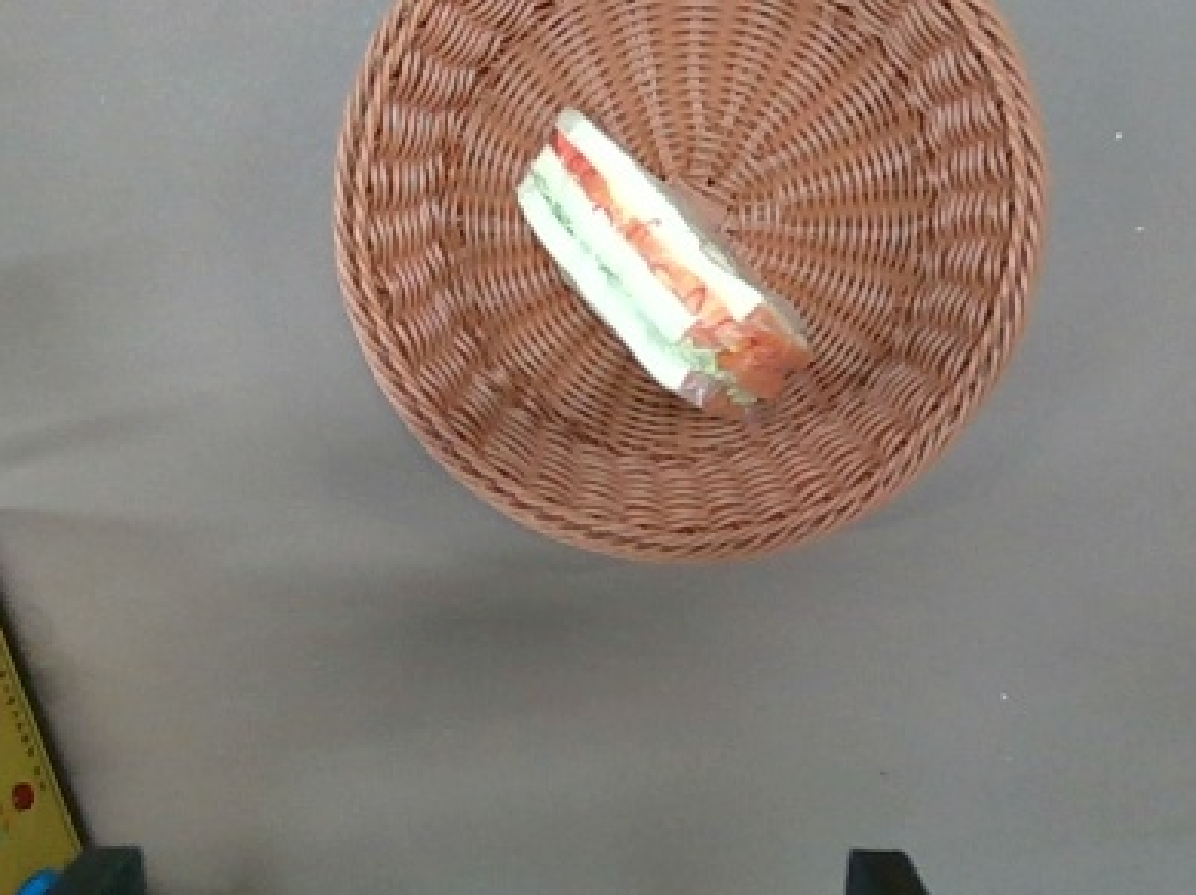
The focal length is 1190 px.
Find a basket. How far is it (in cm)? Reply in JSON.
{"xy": [746, 10], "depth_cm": 50.6}
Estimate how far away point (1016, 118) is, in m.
0.470
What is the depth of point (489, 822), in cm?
63.4
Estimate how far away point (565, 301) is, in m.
0.542
